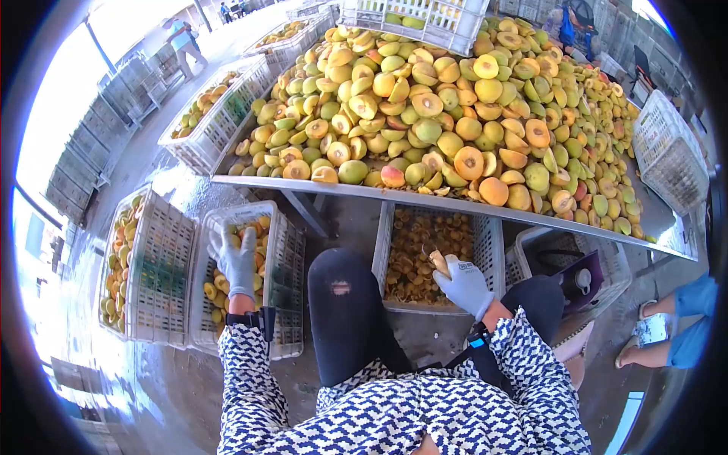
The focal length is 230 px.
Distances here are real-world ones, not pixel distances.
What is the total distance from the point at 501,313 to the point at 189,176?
1.738 meters

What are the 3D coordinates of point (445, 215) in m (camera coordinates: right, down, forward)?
(0.297, -0.034, 0.877)

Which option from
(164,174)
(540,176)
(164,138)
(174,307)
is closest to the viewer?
(540,176)

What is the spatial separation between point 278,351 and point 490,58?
3.125 feet

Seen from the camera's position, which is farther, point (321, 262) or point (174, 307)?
point (174, 307)

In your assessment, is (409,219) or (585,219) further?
(409,219)

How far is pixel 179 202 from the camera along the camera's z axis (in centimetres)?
114.1

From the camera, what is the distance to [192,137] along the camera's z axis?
554 mm

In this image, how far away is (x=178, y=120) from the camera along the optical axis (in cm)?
66.9

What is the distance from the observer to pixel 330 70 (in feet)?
1.686

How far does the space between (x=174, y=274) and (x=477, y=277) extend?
867mm

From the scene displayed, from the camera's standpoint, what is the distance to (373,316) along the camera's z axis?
1.381ft

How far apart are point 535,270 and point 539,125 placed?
50.7 centimetres

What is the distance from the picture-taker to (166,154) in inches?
55.41

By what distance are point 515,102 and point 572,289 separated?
0.649m

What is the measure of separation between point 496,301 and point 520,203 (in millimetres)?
225

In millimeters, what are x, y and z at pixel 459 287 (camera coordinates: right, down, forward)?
(151, 105, 360)

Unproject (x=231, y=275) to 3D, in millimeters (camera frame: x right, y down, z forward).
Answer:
(-250, 93, 361)

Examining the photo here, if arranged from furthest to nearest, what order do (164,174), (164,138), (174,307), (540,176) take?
(164,174) → (164,138) → (174,307) → (540,176)

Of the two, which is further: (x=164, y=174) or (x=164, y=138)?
(x=164, y=174)

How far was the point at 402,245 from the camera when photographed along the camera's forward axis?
2.790ft

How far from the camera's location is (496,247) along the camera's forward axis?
57.6cm

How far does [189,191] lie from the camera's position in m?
1.165
